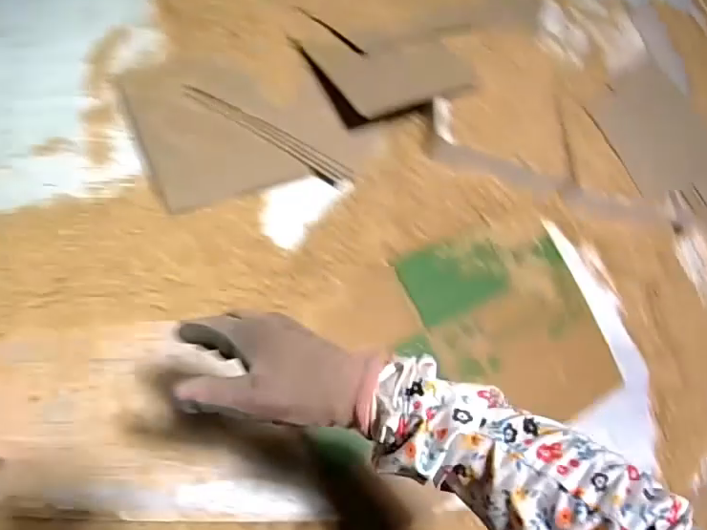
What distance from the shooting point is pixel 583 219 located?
845 millimetres

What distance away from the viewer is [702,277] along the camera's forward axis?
0.91 m

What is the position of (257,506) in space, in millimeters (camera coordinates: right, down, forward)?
(-97, 257, 586)

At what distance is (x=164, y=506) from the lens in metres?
0.56

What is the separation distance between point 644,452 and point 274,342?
62.8 centimetres

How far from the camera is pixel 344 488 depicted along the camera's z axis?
0.62m

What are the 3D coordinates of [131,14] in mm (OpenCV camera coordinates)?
(-309, -403, 812)

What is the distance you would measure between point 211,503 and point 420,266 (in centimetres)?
37.3

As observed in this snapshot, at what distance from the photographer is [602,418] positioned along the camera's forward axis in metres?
0.72

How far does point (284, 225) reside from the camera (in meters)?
0.71

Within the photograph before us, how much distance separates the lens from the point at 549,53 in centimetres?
90.6

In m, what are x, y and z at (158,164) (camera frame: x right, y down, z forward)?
(-0.236, -0.131, 0.705)

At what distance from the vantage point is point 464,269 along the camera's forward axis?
0.74m

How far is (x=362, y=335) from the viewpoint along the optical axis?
2.207 feet
